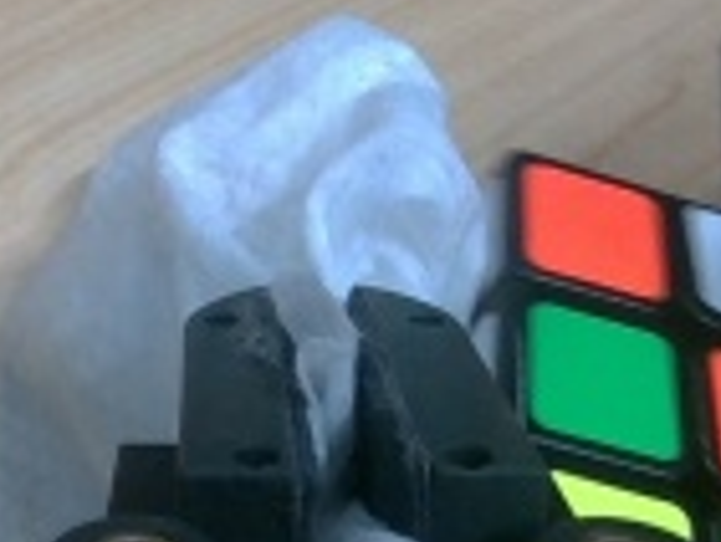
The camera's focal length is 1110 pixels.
Of the crumpled white tissue located at (278, 217) and the spot at (38, 258), the one in front from the camera's view is the crumpled white tissue located at (278, 217).
The spot at (355, 94) and the spot at (273, 539) differ in depth, and the closer of them is the spot at (273, 539).
Along the camera's viewing axis, the spot at (611, 263) is 104 mm out.
For the spot at (442, 191) versus the spot at (457, 53), the deeper object is the spot at (457, 53).
Relative to the camera, the spot at (319, 201) sits at a depth of 98 mm.
The direct distance between the crumpled white tissue located at (278, 217) and the spot at (319, 201) works out to 4 mm.
